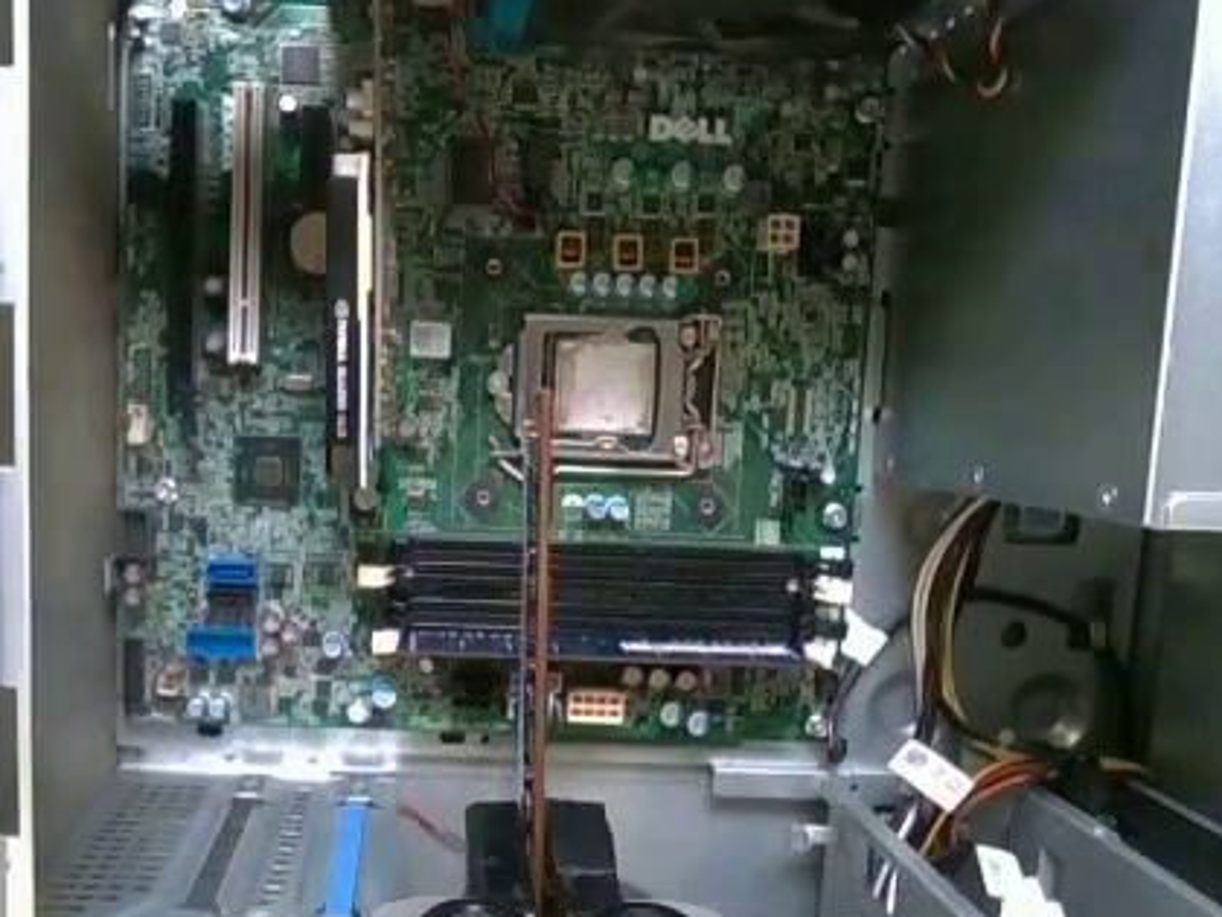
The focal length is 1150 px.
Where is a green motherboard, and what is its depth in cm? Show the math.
Pixel: (632, 237)
Edges: (125, 347), (863, 374)
Size in the image = sqrt((863 - 125)^2 + (374 - 347)^2) = 738 px
Physical size ≈ 24.4 cm
Distance = focal length * physical size / size in the image = 1150 * 24.4 / 738 = 38.0 cm
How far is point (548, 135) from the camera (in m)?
0.371
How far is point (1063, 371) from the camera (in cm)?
27.9
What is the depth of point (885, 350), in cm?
38.7
